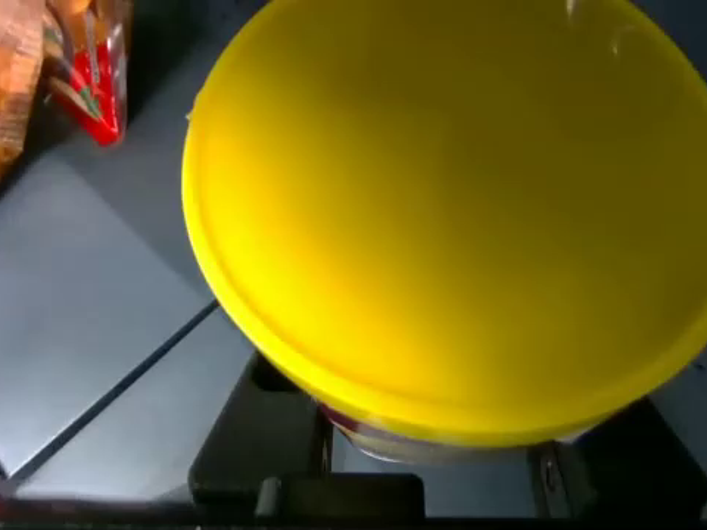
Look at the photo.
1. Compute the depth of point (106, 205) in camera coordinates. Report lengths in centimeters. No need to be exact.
36cm
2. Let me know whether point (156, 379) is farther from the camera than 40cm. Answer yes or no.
no
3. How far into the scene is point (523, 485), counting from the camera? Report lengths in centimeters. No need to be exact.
25cm
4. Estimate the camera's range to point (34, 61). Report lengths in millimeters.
319mm
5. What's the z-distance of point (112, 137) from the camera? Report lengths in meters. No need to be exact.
0.38m
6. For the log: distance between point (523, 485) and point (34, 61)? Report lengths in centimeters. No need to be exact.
38cm
